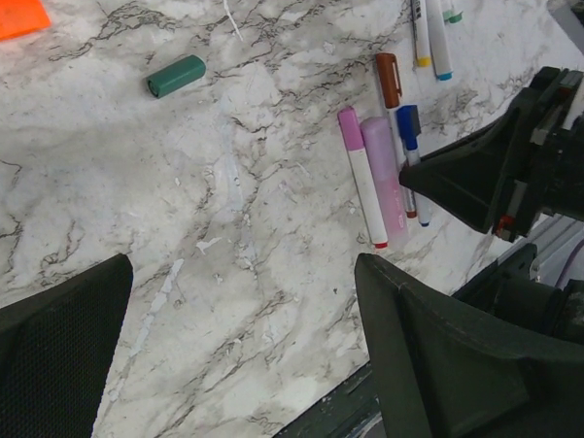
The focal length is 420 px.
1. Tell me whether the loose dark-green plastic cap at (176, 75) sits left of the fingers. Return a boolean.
true
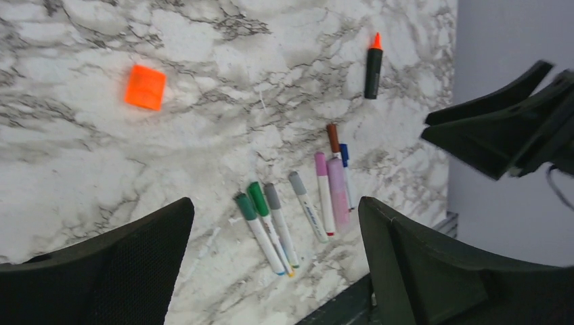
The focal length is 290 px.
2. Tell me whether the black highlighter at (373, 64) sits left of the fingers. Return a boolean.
false
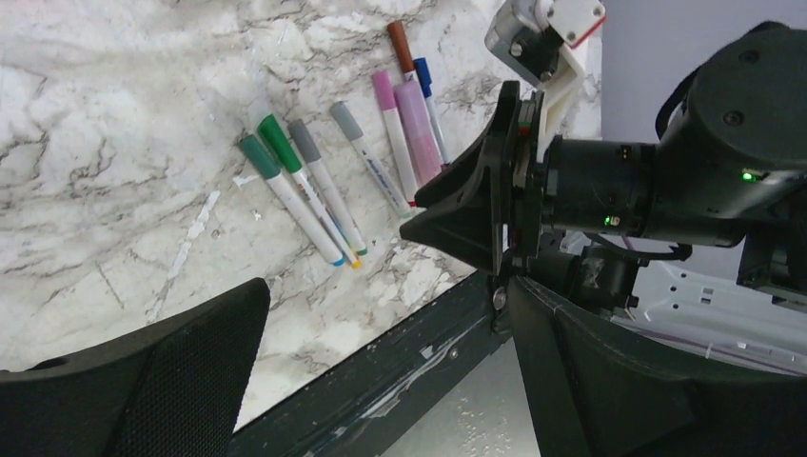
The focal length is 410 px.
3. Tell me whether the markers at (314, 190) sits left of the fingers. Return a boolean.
true
